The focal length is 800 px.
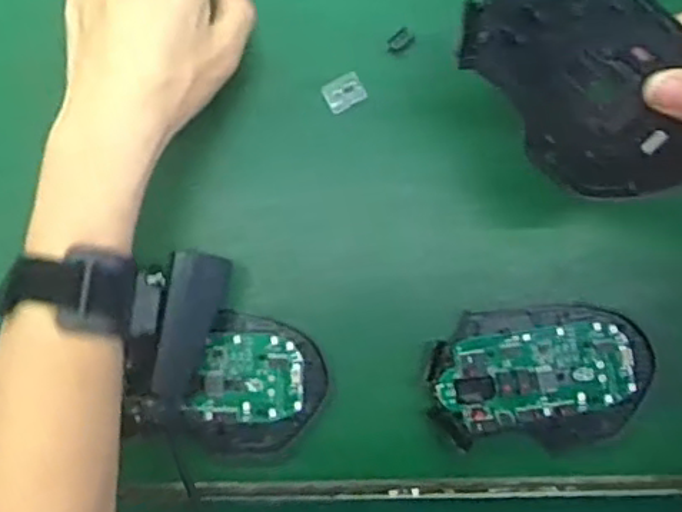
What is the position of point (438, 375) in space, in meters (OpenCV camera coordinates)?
(0.052, 0.063, 0.429)

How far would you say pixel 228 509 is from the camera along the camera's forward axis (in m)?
0.43

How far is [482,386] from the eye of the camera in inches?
16.74

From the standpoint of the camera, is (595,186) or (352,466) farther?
(352,466)

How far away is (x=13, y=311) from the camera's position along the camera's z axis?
0.34m

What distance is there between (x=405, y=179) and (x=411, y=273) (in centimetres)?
5.1

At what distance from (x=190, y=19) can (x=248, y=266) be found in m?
0.14

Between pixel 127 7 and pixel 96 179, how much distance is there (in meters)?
0.08

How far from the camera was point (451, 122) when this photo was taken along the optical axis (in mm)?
424

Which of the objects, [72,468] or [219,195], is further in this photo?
[219,195]

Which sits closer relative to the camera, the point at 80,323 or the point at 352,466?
the point at 80,323

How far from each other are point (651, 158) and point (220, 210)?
0.22 metres

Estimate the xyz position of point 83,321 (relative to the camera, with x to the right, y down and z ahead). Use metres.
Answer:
(-0.108, 0.027, 0.336)

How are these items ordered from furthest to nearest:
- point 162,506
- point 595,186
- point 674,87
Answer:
point 162,506
point 595,186
point 674,87

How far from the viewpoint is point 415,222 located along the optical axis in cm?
43.0

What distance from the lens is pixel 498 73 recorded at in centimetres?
33.9

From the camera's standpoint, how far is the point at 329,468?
436 mm

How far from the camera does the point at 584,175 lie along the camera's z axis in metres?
0.35

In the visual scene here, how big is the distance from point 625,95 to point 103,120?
222mm

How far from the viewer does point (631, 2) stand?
0.32m

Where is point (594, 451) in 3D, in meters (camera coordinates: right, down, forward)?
(0.136, 0.105, 0.436)

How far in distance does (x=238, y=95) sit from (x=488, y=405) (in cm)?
21.5

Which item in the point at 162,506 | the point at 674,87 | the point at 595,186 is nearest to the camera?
the point at 674,87
